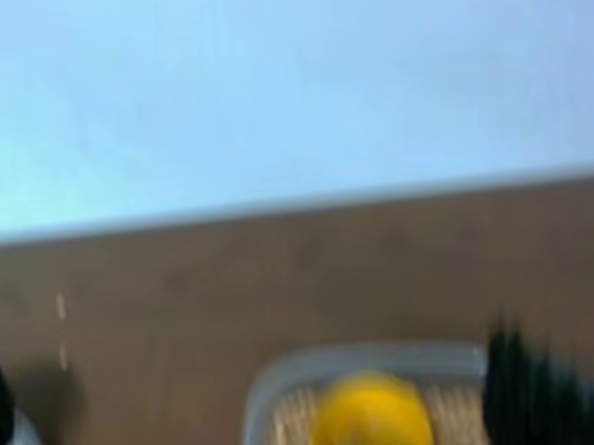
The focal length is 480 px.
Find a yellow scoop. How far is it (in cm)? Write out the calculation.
Pixel: (372, 431)
Edges: (313, 428), (431, 428)
Size in the image = 431 − 313 = 118 px
Physical size ≈ 6.2 cm
Depth = focal length × physical size ÷ size in the image = 480 × 6.2 ÷ 118 = 25.2 cm
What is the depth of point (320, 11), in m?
0.433
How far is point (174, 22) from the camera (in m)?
0.450
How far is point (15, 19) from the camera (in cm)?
45.9
